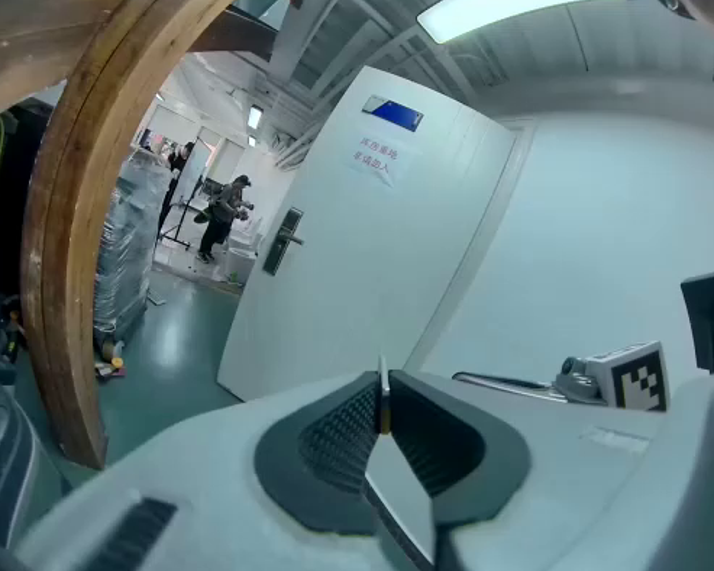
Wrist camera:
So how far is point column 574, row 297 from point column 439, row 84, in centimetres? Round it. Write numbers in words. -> one hundred fifty-two centimetres
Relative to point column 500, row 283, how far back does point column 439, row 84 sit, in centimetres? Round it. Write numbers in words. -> thirty-one centimetres
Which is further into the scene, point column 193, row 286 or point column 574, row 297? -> point column 193, row 286
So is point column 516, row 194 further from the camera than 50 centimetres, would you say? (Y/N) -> Y
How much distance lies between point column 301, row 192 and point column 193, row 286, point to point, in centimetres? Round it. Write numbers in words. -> two hundred seven centimetres
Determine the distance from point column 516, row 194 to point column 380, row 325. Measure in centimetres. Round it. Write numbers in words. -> eighty-six centimetres
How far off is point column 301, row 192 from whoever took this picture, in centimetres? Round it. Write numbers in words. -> ninety-eight centimetres
